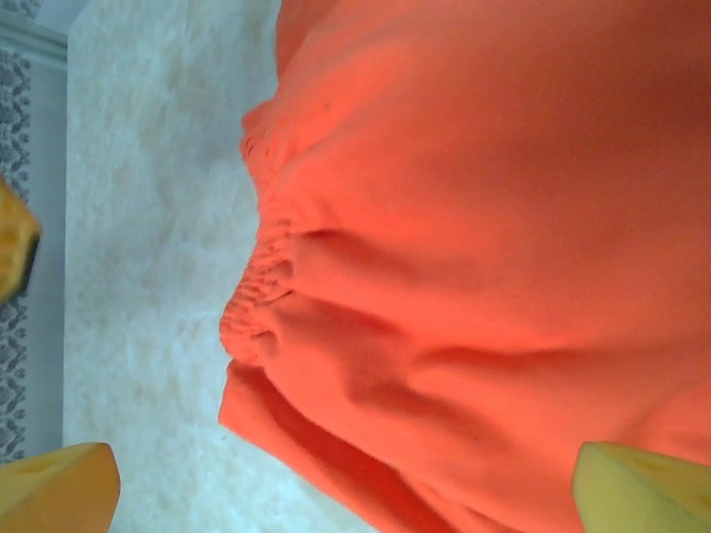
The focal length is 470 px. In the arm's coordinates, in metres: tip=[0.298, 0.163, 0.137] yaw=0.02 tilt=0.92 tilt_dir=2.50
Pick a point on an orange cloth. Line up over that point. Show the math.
Orange cloth: at (478, 293)
Where the gripper would land: (540, 405)
Error right in the image ≈ -0.018 m
Error up in the image ≈ 0.038 m
Image right, in the arm's axes = (cos(yaw), sin(yaw)) = (cos(0.02), sin(0.02)) = (1.000, 0.020)
Image up, in the arm's axes = (-sin(yaw), cos(yaw)) = (-0.020, 1.000)
Move = error right × image right + error up × image up = -0.018 × (1.000, 0.020) + 0.038 × (-0.020, 1.000) = (-0.019, 0.038) m
New position = tip + move = (0.298, 0.163) + (-0.019, 0.038) = (0.279, 0.201) m
Length of the move = √((-0.019)² + 0.038²) = 0.042 m
Lined up before the move (within 0.02 m)? 0.042 ≥ 0.02, so no
